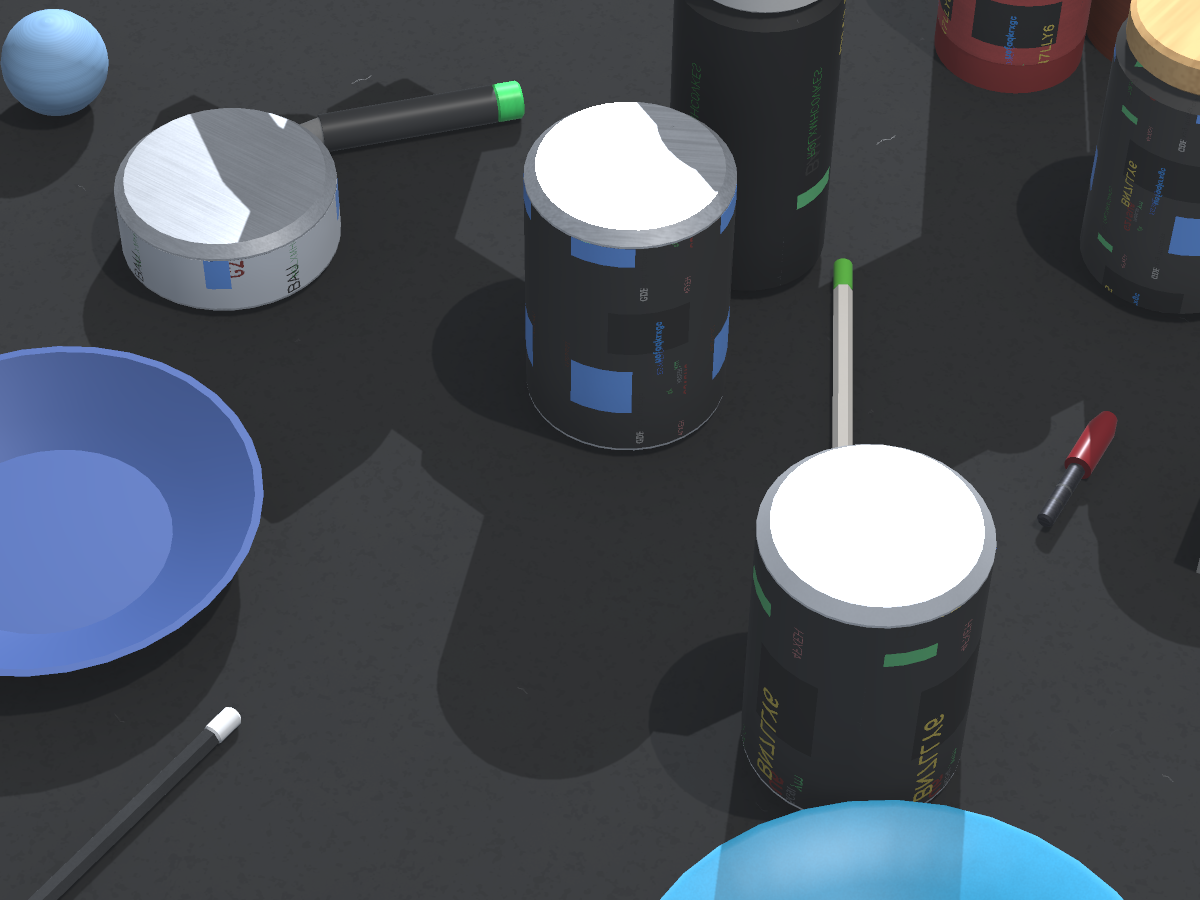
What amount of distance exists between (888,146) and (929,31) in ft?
0.250

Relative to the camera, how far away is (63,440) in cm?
104.4

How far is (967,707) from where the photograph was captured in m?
0.929

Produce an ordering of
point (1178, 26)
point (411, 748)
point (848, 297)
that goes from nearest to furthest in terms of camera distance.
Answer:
point (411, 748) → point (1178, 26) → point (848, 297)

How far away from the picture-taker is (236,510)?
1.005 m

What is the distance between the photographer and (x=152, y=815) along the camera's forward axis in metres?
0.941

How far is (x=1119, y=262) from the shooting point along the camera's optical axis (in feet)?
3.569

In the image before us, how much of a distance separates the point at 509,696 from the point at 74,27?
0.354m

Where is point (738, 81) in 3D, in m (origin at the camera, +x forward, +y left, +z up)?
(1.024, -0.049, 0.131)

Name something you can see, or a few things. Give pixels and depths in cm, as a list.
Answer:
- can (628, 273): 97.9 cm
- ball (54, 62): 114.1 cm

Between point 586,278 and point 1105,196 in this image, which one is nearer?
point 586,278

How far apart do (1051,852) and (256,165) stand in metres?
0.410

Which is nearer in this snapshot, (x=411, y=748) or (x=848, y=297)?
(x=411, y=748)

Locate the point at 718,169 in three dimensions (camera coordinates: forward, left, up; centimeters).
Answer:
(99.1, -4.1, 9.7)

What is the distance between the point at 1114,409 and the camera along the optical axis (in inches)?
42.02

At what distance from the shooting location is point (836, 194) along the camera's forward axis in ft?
3.756

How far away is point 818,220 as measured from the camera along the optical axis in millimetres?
1092

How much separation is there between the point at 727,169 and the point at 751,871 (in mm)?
245
